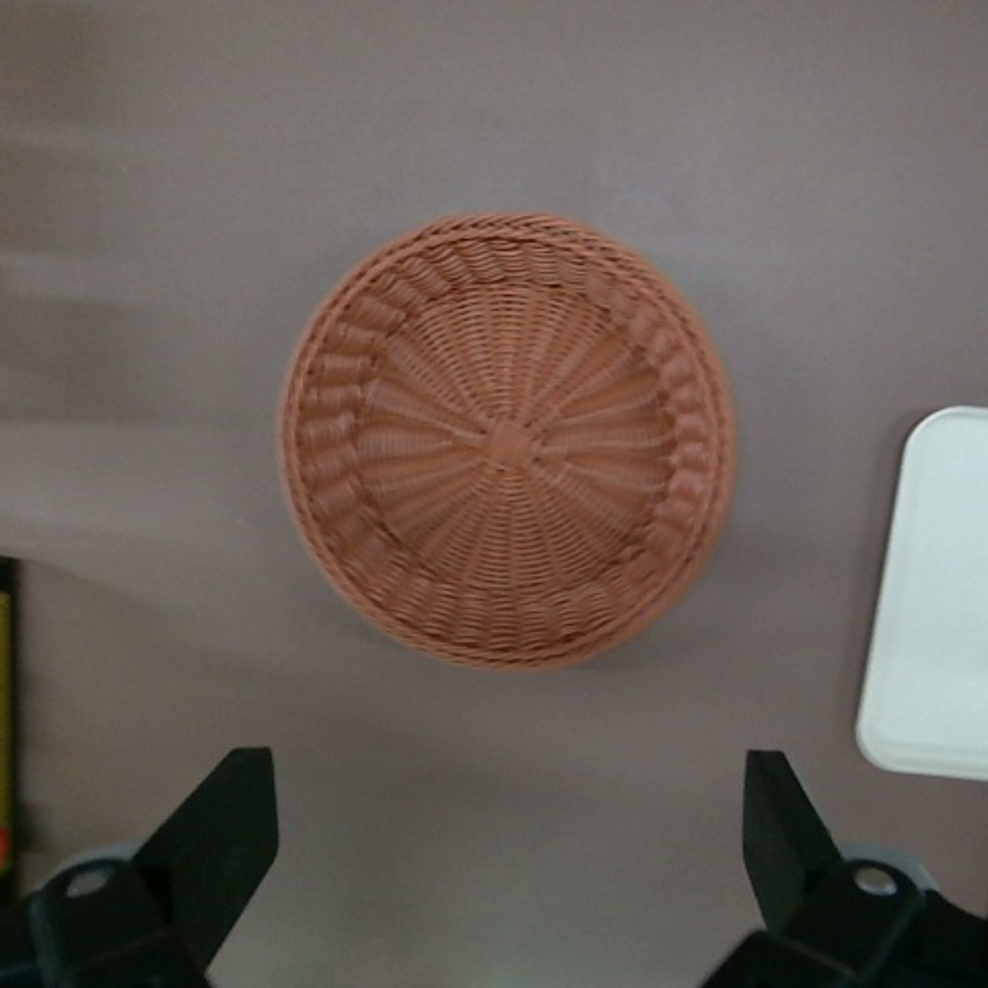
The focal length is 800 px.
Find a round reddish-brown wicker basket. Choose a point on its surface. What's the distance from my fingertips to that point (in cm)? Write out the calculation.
Where the fingertips would meet: pixel (516, 760), depth ≈ 16.3 cm
Round reddish-brown wicker basket: pixel (509, 437), depth ≈ 54.8 cm
Forward = object depth - fingertip depth = 54.8 - 16.3 = 38.5 cm
Right of the fingertips ≈ -3.3 cm
Down from the fingertips ≈ -9.9 cm
Total distance = √(forward² + right² + down²) = √(38.5² + (-3.3)² + (-9.9)²) = 39.9 cm
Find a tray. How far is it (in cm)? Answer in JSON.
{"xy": [982, 618], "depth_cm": 56.6}
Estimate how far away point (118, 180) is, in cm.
54.7
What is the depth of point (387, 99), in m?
0.53
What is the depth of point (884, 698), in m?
0.58
